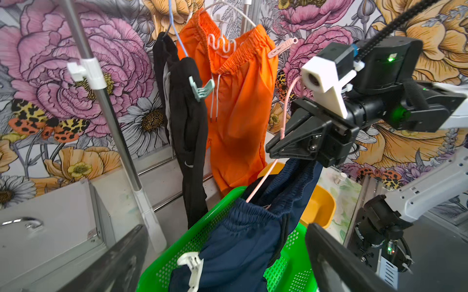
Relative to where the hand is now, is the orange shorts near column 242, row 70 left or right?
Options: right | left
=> right
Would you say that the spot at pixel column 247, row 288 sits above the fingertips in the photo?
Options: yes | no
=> no
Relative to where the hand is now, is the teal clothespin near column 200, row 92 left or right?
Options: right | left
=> left
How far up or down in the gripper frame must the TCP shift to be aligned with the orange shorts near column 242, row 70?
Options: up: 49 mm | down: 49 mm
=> up: 49 mm
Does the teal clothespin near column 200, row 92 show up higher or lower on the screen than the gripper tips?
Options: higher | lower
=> higher
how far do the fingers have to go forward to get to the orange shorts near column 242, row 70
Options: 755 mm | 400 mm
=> 400 mm
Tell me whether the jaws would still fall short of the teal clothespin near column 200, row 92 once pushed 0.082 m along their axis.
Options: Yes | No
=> Yes
